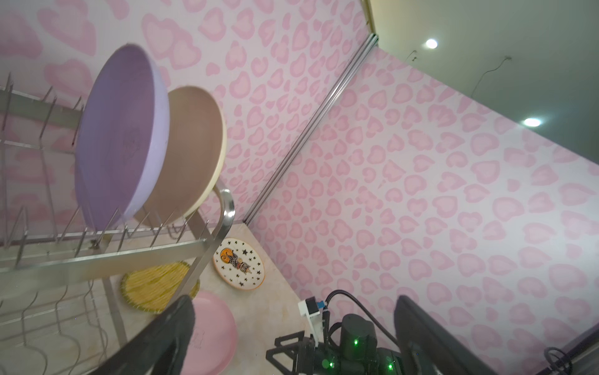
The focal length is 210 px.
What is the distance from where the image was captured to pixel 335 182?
2.956 ft

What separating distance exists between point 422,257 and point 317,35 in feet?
2.591

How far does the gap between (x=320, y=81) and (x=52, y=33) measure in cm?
70.5

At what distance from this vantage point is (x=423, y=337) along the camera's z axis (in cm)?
7.3

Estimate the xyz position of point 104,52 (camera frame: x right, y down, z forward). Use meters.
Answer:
(-0.330, -0.223, 0.367)

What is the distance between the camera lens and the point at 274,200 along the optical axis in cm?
103.8

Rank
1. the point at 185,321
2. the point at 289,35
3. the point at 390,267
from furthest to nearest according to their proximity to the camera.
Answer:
1. the point at 390,267
2. the point at 289,35
3. the point at 185,321

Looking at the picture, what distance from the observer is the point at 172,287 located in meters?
0.559

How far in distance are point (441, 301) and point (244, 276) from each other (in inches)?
26.99

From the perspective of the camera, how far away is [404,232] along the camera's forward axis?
0.771 m

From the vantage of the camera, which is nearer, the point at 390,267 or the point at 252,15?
the point at 252,15

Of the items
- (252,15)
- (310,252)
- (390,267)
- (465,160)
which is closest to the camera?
(252,15)

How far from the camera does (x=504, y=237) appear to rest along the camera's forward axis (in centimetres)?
64.4

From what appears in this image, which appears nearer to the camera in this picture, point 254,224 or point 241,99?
point 241,99

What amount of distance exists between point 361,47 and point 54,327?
1151mm

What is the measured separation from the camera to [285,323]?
733mm

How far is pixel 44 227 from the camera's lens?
468 mm

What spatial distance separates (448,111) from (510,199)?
1.055 ft

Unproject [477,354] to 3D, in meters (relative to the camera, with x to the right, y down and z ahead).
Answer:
(0.581, 0.491, 0.655)

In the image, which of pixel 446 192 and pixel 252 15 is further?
pixel 446 192

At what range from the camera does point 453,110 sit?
721 millimetres

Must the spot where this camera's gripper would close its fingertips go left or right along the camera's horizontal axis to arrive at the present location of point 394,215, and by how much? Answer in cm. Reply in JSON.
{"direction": "right", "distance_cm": 38.5}

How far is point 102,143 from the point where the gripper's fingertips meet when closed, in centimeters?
31.7

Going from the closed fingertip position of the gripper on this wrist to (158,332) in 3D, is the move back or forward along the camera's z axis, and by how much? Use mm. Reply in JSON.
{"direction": "back", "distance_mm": 23}

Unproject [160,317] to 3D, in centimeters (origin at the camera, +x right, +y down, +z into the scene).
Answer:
(-4.9, 4.6, 7.8)

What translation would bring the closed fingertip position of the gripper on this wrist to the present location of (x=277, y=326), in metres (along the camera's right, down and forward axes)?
(-0.051, 0.385, 0.605)

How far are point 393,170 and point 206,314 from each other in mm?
769
